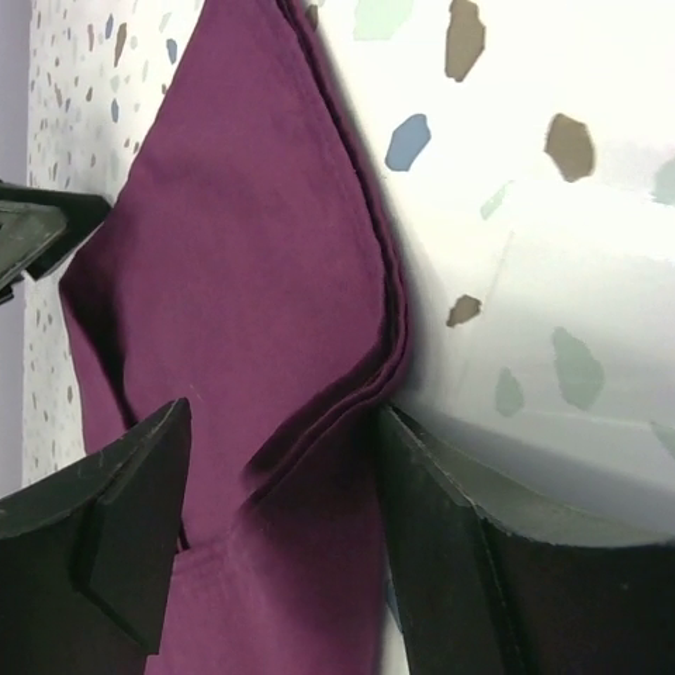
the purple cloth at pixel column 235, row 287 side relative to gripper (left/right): left
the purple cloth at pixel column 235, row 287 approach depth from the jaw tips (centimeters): 6
